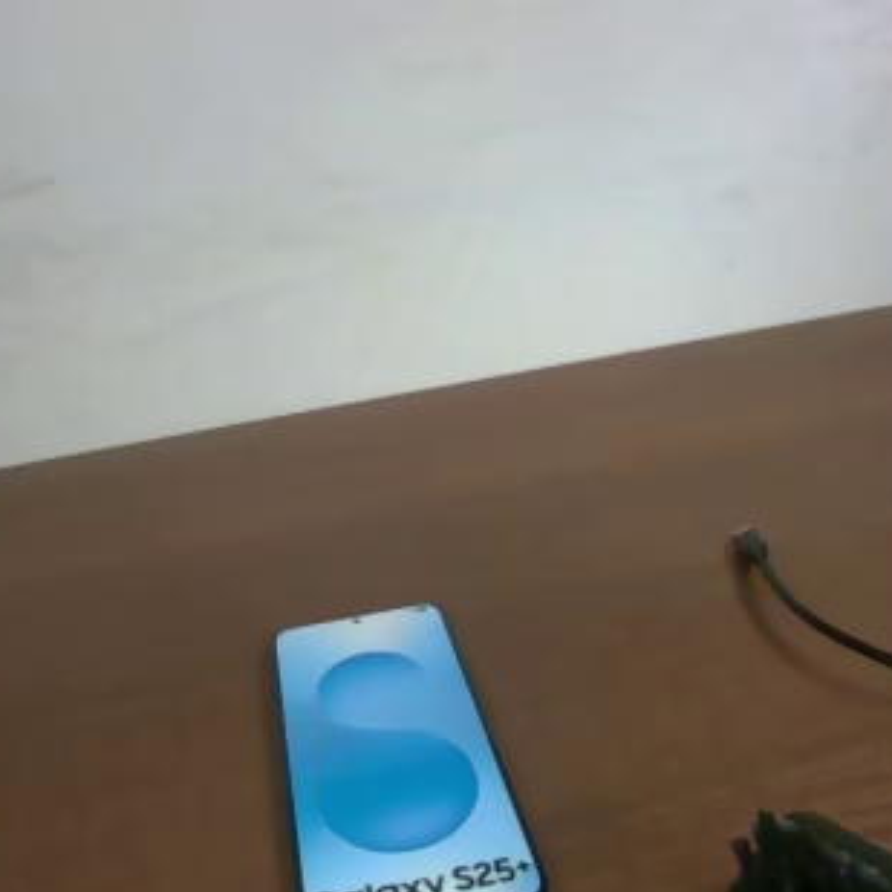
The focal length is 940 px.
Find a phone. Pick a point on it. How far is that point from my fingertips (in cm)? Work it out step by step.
Where the fingertips would meet: at (324, 854), depth ≈ 9.5 cm
Phone: at (411, 838), depth ≈ 30.3 cm
Forward = object depth − fingertip depth = 30.3 − 9.5 = 20.8 cm
Right of the fingertips ≈ 2.6 cm
Down from the fingertips ≈ 6.9 cm
Straight-line distance = √(forward² + right² + down²) = √(20.8² + 2.6² + 6.9²) = 22.1 cm
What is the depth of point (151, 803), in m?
0.341
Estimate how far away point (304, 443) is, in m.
0.592
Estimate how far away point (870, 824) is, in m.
0.297
